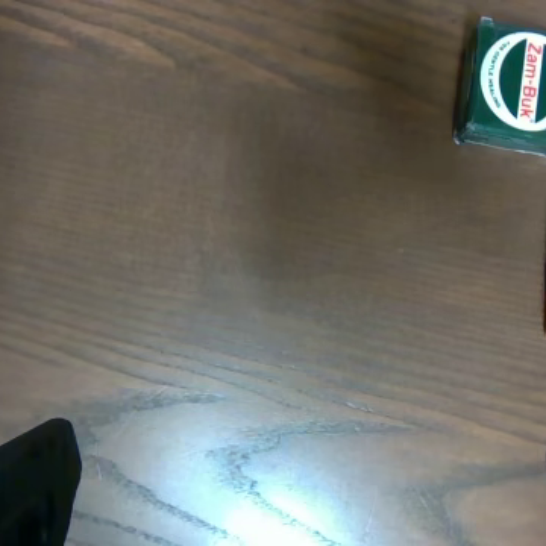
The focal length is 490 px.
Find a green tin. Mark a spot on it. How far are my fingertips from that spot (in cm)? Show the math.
Where the fingertips would meet: pixel (306, 448), depth ≈ 9.5 cm
Green tin: pixel (524, 70), depth ≈ 26.5 cm
Forward = object depth - fingertip depth = 26.5 - 9.5 = 17.0 cm
Right of the fingertips ≈ 11.6 cm
Down from the fingertips ≈ -14.4 cm
Total distance = sqrt(forward^2 + right^2 + down^2) = sqrt(17.0^2 + 11.6^2 + (-14.4)^2) = 25.1 cm
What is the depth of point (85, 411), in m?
0.274
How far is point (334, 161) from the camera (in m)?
0.286
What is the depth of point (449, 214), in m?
0.285
